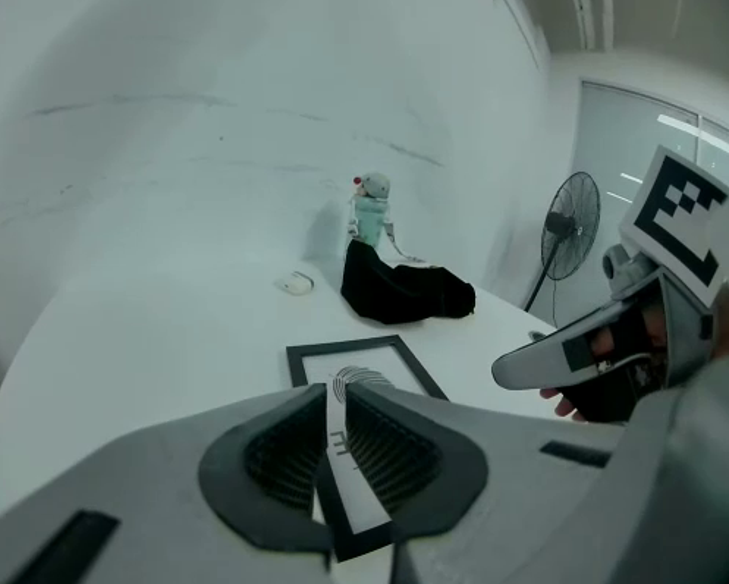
[INFO] camera-to-pixel [401, 123] distance: 49.8 cm.
[INFO] estimated 3D distance, pixel [473, 206] to pixel [401, 123]: 63.5 cm.
[INFO] pixel [170, 153] z distance from camera: 23.0 cm.
[INFO] extra depth of pixel [489, 220] over pixel [473, 206]: 22.1 cm.
[INFO] real distance pixel [245, 260] to pixel [489, 220]: 130.3 cm.
